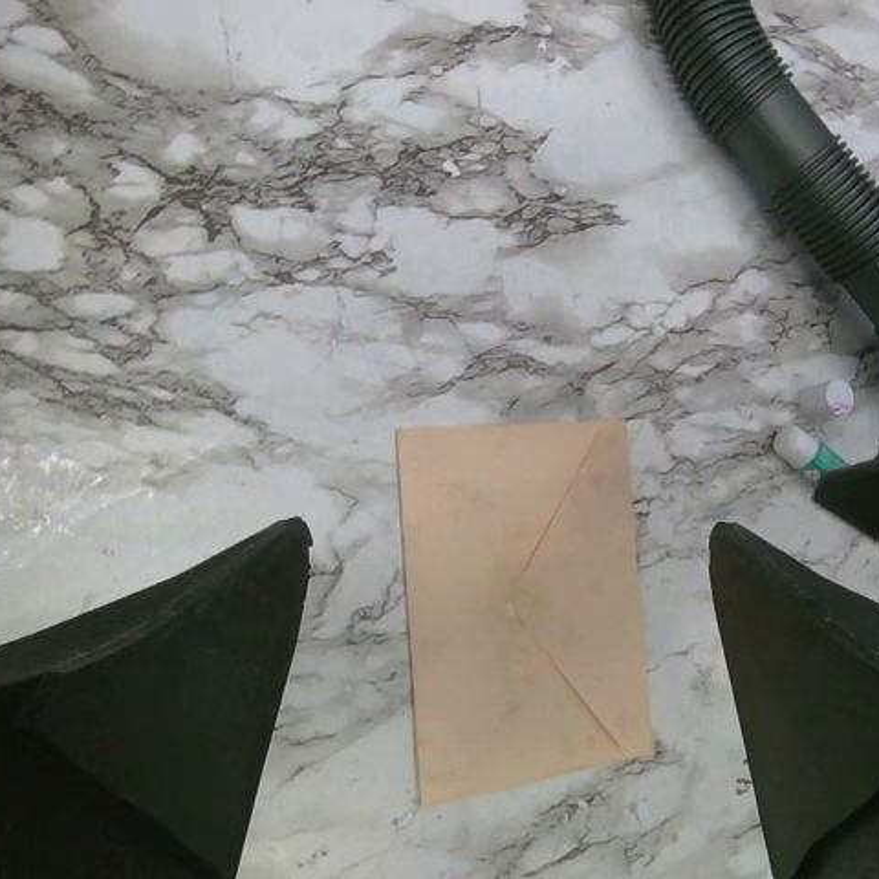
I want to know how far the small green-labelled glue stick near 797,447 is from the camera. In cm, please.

37.5cm, roughly.

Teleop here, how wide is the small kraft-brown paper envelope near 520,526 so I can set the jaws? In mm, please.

Somewhere near 112mm.

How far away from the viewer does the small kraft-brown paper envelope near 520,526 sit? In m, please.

Looks like 0.331m.

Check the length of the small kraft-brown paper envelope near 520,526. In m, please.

Probably 0.160m.

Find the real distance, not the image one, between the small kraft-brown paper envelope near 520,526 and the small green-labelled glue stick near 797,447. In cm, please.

It's about 15.4cm.

